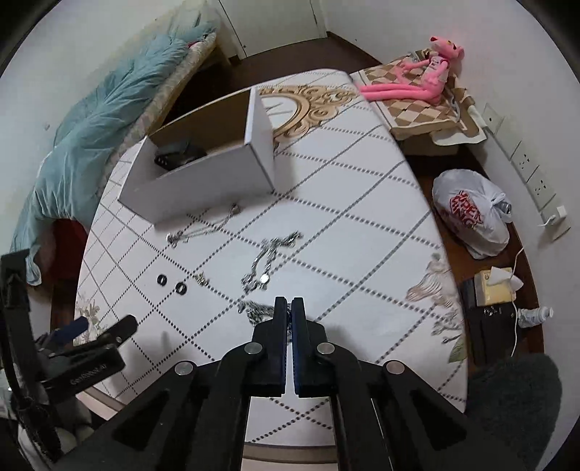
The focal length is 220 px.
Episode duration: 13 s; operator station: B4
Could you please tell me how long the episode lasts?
13 seconds
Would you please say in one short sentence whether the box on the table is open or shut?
The box is open at the top.
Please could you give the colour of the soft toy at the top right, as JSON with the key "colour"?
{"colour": "pink"}
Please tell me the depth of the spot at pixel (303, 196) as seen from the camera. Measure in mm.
218 mm
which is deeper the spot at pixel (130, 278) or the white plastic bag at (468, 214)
the white plastic bag at (468, 214)
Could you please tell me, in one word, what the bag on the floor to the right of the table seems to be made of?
Plastic
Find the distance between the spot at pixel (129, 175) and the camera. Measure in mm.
223 mm
